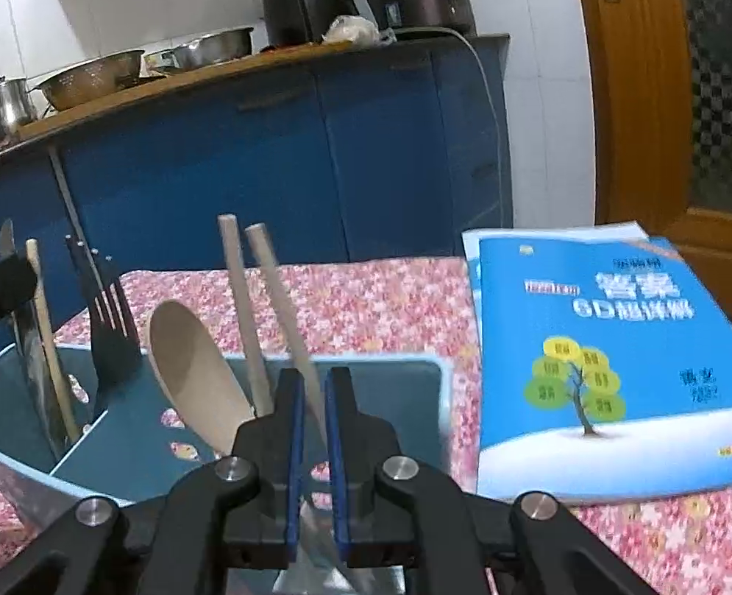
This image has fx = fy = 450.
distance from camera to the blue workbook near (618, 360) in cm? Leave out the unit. 24.4
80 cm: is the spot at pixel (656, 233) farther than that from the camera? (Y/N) Y
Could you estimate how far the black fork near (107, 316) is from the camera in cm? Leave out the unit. 14.1
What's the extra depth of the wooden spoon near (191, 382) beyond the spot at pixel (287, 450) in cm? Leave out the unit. 3.8
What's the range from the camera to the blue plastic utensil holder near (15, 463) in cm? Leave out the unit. 9.5
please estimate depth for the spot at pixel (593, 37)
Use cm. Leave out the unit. 95.0
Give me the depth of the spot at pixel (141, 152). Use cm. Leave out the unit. 54.6
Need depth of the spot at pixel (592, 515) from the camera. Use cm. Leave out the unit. 17.0
